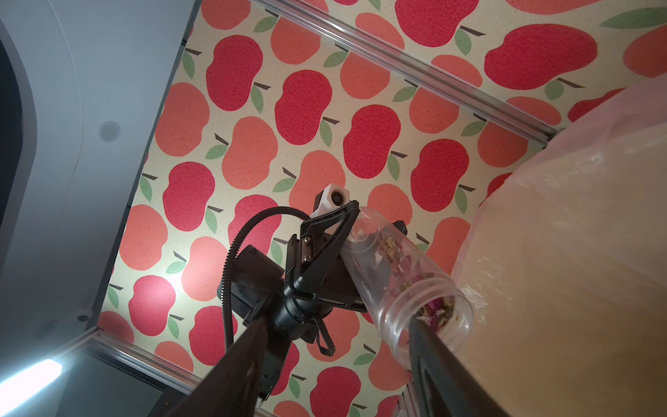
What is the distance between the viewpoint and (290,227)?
656 mm

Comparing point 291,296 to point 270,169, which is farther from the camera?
point 270,169

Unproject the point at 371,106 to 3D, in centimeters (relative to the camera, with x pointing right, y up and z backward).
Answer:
(9.4, 23.1, -60.9)

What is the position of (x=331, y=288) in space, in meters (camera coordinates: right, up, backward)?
(-0.003, -0.065, -0.188)

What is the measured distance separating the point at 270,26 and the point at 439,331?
0.718 m

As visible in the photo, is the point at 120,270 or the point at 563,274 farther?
the point at 120,270

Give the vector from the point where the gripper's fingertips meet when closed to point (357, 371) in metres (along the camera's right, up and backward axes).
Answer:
(0.066, -0.422, -0.597)

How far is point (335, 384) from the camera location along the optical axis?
27.59 inches

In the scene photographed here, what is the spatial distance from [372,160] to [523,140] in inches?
15.20

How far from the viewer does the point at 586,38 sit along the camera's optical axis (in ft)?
1.169

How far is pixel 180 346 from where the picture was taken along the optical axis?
0.720 meters

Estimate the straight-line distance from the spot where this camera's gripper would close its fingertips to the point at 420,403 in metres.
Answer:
0.037

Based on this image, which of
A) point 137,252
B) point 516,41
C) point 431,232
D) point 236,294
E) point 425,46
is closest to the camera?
point 236,294

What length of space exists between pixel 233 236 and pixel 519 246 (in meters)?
0.650

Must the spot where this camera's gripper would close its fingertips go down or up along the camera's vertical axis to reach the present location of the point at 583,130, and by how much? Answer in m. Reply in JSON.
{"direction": "up", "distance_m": 0.095}

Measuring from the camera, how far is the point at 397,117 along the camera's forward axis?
1.995 feet

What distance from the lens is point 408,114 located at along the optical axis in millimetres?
606

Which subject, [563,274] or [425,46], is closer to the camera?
[563,274]

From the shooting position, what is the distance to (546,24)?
365 millimetres

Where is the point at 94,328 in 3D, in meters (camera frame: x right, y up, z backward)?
(-0.745, -0.367, -0.721)

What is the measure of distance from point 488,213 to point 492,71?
1.405 ft

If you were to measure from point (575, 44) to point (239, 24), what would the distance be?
705mm

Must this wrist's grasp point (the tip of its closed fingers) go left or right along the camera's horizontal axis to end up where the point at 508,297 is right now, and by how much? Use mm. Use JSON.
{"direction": "right", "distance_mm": 145}

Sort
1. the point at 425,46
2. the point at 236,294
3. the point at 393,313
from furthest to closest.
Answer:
1. the point at 425,46
2. the point at 236,294
3. the point at 393,313

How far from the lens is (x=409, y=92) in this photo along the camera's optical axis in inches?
23.65

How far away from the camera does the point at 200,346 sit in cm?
71.5

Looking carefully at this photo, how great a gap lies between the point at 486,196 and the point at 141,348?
110.4cm
